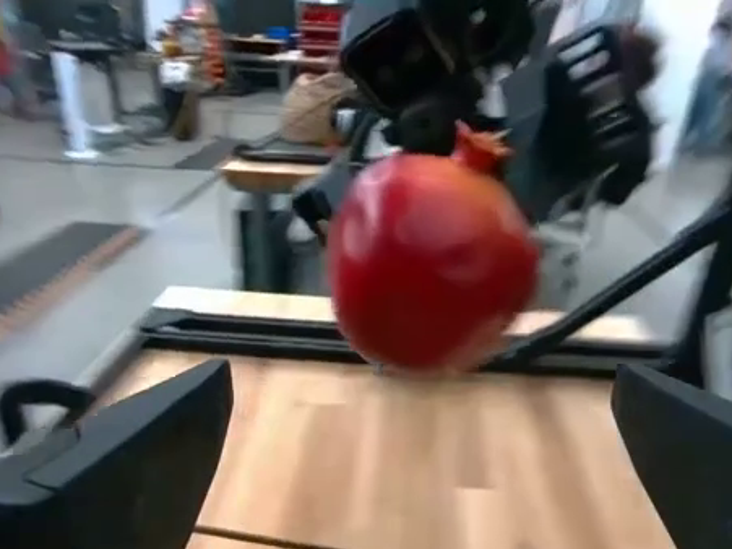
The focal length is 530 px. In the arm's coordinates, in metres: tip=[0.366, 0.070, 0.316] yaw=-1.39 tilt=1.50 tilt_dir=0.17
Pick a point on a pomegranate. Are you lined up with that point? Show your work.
Pomegranate: at (430, 259)
Spot straight below the gripper: below the picture
Offset right in the picture ~ 0.004 m
Offset up in the picture ~ 0.066 m
Picture right, in the arm's axes = (cos(yaw), sin(yaw)) = (cos(-1.39), sin(-1.39)) = (0.180, -0.984)
Picture up, in the arm's axes = (-sin(yaw), cos(yaw)) = (0.984, 0.180)
Move = offset right * picture right + offset up * picture up = 0.004 * (0.180, -0.984) + 0.066 * (0.984, 0.180) = (0.066, 0.008) m
New position = tip + move = (0.366, 0.070) + (0.066, 0.008) = (0.432, 0.078) m
Length of the move = sqrt(0.066**2 + 0.008**2) = 0.066 m
Lined up (within 0.02 m)? 0.066 >= 0.02, so no
